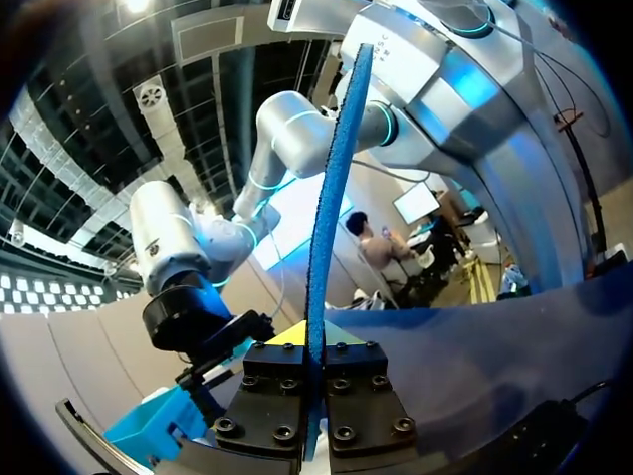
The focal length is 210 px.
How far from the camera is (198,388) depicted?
0.158 meters

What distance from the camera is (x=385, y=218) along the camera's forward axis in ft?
8.248

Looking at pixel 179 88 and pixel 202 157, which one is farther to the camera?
pixel 202 157

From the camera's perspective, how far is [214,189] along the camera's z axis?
226.30 inches

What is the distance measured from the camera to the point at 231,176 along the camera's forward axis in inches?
226.03

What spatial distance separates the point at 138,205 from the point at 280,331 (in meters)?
2.118

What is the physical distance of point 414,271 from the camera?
186.4 cm

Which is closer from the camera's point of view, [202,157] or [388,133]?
[388,133]

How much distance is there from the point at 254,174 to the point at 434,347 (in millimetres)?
533

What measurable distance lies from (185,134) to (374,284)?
4.531 meters

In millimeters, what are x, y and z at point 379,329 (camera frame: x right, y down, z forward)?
(155, 228, 474)

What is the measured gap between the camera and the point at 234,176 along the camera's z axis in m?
5.788

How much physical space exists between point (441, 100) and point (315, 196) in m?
1.673

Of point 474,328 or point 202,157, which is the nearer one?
point 474,328

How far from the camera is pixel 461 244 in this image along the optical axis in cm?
214.9

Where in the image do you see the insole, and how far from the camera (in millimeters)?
[333, 196], 75 millimeters

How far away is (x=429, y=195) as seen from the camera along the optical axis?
2.108 meters

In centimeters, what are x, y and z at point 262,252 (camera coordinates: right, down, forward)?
(-52.4, 14.6, 202.7)
